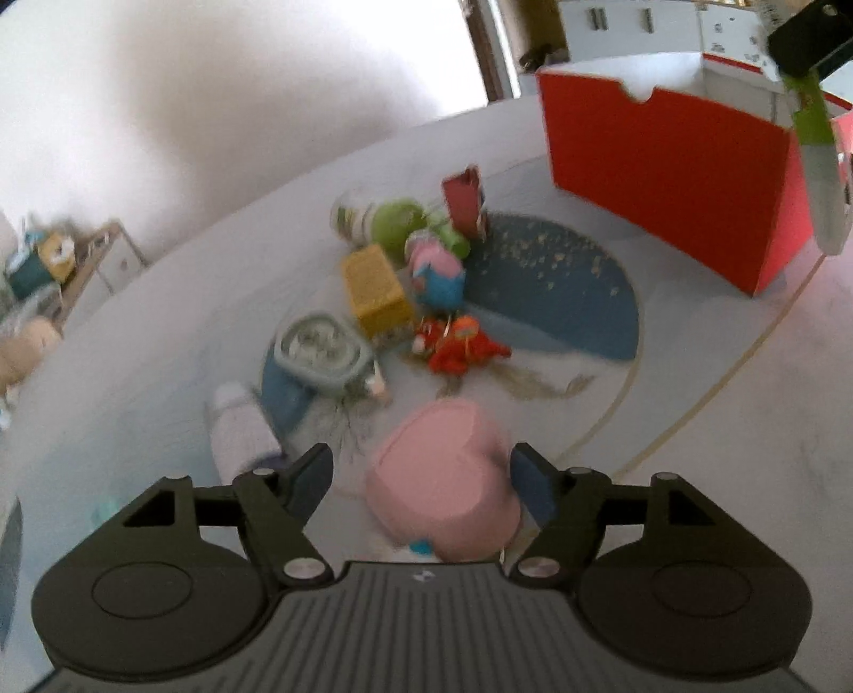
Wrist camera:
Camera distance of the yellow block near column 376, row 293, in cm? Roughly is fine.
~23 cm.
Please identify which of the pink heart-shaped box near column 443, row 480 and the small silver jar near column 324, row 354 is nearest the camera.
The pink heart-shaped box.
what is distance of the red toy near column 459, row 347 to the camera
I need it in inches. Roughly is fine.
~8 in.
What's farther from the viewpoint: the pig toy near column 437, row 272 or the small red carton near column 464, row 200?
The small red carton.
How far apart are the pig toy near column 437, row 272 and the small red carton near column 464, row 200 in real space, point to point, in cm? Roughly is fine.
~8 cm.
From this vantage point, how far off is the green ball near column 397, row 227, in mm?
~273 mm.
